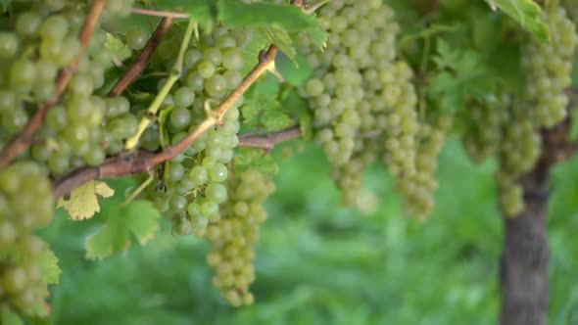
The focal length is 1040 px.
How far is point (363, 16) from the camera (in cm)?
100.7
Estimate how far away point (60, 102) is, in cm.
70.7
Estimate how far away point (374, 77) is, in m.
1.032
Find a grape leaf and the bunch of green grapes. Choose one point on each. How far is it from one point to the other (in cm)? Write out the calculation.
Grape leaf: at (123, 228), depth: about 76.7 cm
Bunch of green grapes: at (183, 115), depth: about 78.4 cm
Gap in the image plane: about 9.4 cm
Depth gap = 78.4 - 76.7 = 1.7 cm
Distance = sqrt(gap in the image plane^2 + depth gap^2) = sqrt(9.4^2 + 1.7^2) = 9.6 cm
